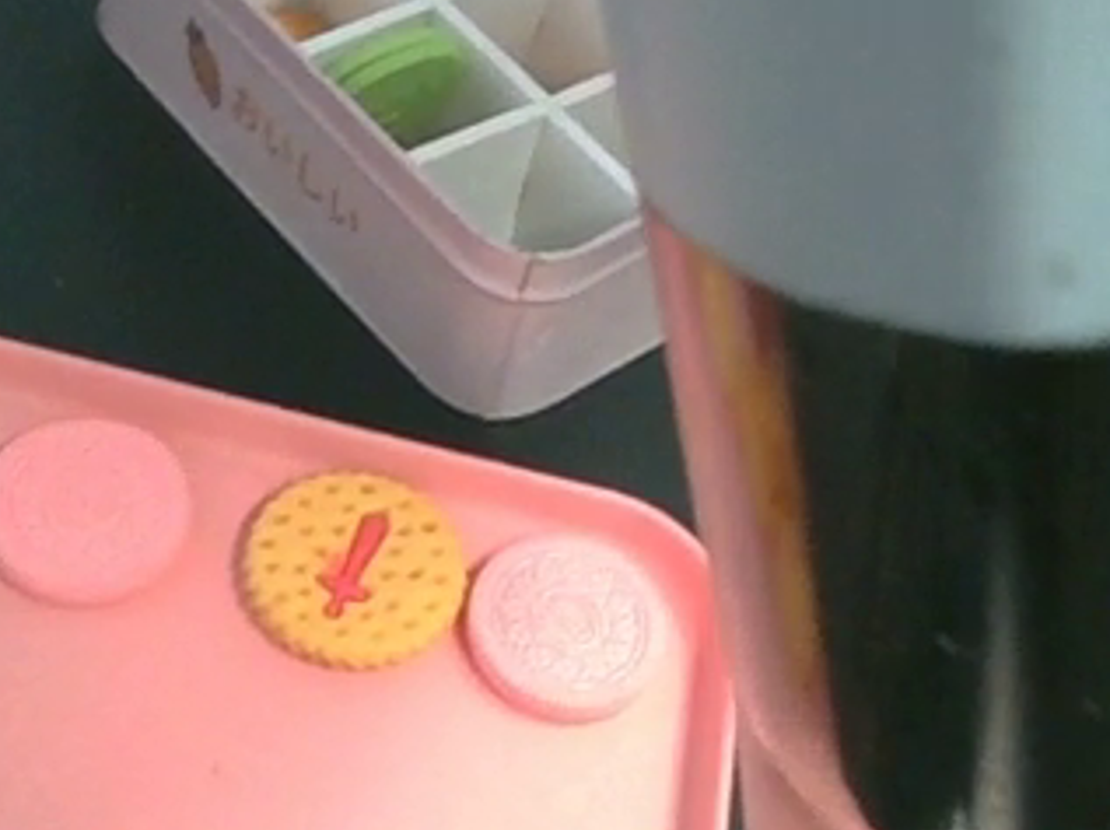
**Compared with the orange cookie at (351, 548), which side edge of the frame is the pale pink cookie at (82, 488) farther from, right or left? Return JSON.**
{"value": "right"}

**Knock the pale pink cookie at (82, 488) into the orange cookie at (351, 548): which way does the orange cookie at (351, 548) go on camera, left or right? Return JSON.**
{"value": "right"}

